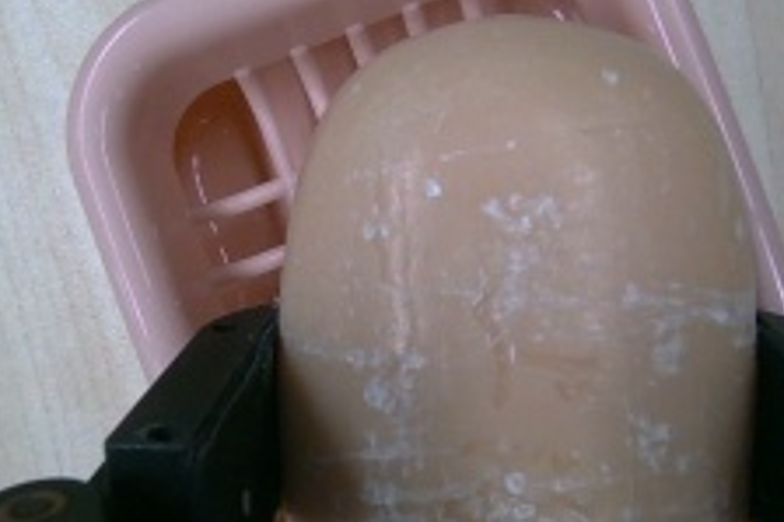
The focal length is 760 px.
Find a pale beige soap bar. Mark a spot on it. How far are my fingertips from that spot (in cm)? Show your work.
Where the fingertips would meet: at (492, 345), depth ≈ 11.2 cm
Pale beige soap bar: at (519, 296), depth ≈ 7.0 cm
Ahead = object depth - fingertip depth = 7.0 - 11.2 = -4.2 cm
Right of the fingertips ≈ -0.1 cm
Down from the fingertips ≈ -0.7 cm
Total distance = sqrt(ahead^2 + right^2 + down^2) = sqrt((-4.2)^2 + (-0.1)^2 + (-0.7)^2) = 4.3 cm
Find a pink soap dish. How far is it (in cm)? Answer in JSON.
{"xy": [215, 71], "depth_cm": 10.1}
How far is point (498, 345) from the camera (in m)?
0.07
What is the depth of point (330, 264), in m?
0.07
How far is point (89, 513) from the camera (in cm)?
6.3
